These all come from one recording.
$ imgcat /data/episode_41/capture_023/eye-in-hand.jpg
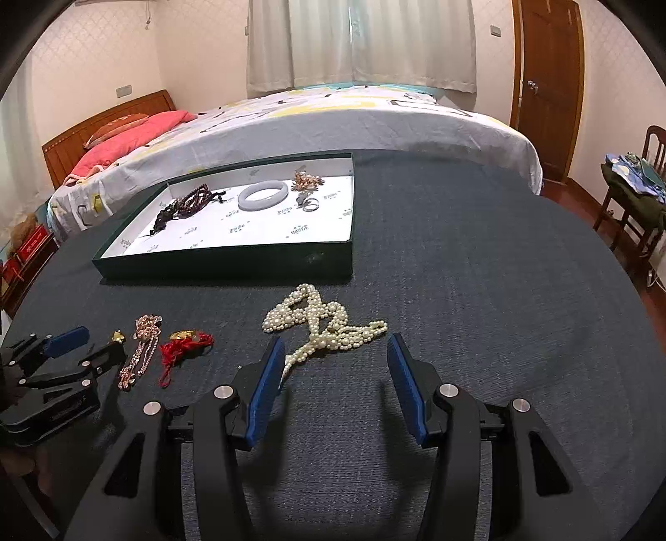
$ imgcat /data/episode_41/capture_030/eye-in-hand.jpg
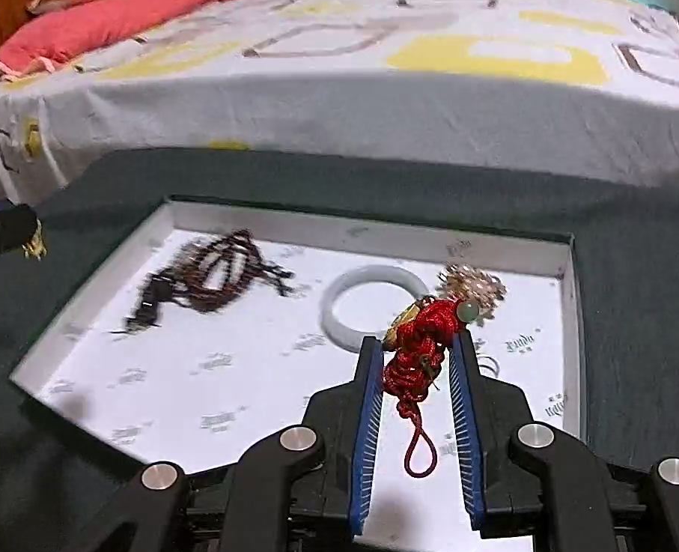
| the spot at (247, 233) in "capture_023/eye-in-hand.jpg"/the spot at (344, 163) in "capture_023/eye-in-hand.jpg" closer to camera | The spot at (247, 233) in "capture_023/eye-in-hand.jpg". |
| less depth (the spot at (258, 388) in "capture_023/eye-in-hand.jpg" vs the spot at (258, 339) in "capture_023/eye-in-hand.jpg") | The spot at (258, 388) in "capture_023/eye-in-hand.jpg". |
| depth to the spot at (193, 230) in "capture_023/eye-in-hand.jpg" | 28.0 centimetres. |
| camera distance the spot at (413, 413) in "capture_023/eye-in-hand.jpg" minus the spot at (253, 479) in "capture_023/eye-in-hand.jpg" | -3.1 centimetres. |
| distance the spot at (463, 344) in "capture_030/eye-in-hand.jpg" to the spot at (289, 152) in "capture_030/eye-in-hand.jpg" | 43.4 centimetres. |
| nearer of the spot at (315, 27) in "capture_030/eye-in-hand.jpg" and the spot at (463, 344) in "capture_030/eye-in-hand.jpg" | The spot at (463, 344) in "capture_030/eye-in-hand.jpg". |
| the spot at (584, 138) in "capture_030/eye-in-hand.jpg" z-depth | 38.8 centimetres. |
